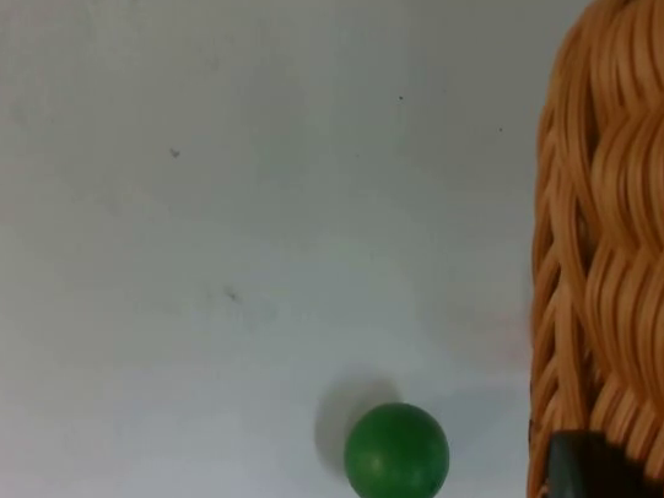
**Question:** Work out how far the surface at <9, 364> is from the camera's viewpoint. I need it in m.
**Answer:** 0.266 metres.

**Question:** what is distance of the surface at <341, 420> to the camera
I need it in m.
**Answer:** 0.325 metres.

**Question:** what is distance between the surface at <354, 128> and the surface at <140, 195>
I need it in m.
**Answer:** 0.095 metres.

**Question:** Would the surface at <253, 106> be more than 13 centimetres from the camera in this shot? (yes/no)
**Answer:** Yes.

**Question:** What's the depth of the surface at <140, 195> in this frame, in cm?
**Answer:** 28.5 centimetres.

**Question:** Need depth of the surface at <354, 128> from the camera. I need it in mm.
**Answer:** 323 millimetres.

